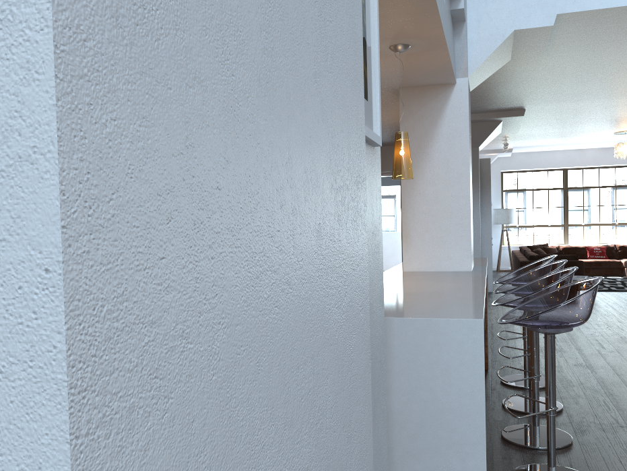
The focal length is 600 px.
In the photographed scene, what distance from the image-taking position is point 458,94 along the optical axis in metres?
5.22

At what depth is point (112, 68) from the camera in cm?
26

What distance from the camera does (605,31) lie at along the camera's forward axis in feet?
18.0

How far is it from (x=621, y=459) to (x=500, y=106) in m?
6.68

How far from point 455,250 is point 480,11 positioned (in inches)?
81.2

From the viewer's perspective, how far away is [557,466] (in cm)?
309

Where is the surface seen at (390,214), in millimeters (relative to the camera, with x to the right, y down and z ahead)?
(4177, -1124, 32273)

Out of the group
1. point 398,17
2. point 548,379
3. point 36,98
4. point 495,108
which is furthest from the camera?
point 495,108

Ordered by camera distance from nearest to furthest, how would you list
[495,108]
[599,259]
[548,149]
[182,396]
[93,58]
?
[93,58] → [182,396] → [495,108] → [599,259] → [548,149]

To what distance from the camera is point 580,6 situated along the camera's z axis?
4930 millimetres

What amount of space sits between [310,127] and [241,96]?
0.53ft

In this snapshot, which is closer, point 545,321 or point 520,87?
point 545,321

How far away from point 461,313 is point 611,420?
1.74 metres

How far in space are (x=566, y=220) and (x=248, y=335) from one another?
16.1m

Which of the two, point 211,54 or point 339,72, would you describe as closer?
point 211,54

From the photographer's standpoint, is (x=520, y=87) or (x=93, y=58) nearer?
(x=93, y=58)

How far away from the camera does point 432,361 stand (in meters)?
2.74

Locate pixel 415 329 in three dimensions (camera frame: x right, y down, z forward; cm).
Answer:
(47, 44, 275)

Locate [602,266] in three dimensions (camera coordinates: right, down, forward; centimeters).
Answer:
(635, 68, 1315)

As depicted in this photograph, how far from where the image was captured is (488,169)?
1077 cm

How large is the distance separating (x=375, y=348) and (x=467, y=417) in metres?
1.54

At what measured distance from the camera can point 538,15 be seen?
5022 millimetres

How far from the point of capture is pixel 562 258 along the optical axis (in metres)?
10.7
